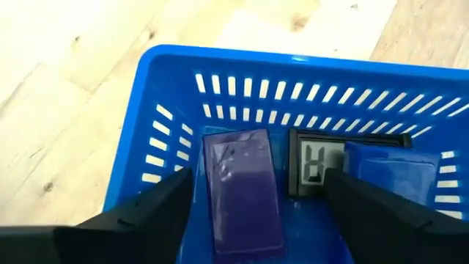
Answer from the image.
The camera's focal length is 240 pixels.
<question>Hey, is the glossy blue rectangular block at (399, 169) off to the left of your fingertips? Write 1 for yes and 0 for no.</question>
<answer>0</answer>
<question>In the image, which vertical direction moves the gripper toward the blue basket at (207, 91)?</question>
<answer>up</answer>
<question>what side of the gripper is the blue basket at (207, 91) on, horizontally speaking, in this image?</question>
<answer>left</answer>
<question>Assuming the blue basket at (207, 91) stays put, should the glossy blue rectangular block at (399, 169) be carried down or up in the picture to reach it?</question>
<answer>up</answer>
